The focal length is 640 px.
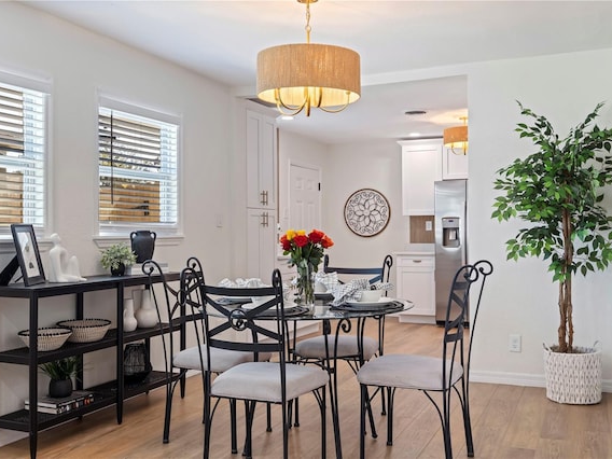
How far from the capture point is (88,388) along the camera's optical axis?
13.2ft

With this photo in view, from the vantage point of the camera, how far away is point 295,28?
400 centimetres

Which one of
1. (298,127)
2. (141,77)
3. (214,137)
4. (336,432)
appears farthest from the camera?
(298,127)

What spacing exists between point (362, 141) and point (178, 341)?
4776mm

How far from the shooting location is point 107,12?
145 inches

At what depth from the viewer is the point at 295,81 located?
10.4 feet

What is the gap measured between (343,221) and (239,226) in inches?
145

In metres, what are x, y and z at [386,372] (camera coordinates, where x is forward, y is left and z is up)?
(3.00, -0.37, -0.66)

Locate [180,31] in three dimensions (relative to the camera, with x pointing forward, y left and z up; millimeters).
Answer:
(4036, 788, 1242)

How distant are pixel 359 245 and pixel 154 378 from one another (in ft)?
16.8

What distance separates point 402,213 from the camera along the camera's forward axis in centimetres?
852

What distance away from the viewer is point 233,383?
9.39 feet

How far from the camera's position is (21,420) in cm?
328

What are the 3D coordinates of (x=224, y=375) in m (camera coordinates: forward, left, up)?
(2.93, 0.37, -0.67)

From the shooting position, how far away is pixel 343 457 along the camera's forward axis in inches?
127

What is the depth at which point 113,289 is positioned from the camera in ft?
13.6

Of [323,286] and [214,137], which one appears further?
[214,137]

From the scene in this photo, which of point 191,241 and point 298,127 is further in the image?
point 298,127

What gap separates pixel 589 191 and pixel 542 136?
473mm

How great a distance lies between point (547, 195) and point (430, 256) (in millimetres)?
3969

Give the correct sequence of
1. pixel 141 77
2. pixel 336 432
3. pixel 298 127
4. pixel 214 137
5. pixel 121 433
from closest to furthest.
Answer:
pixel 336 432 < pixel 121 433 < pixel 141 77 < pixel 214 137 < pixel 298 127

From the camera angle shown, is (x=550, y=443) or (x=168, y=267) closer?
(x=550, y=443)

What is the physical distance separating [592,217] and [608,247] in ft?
0.77
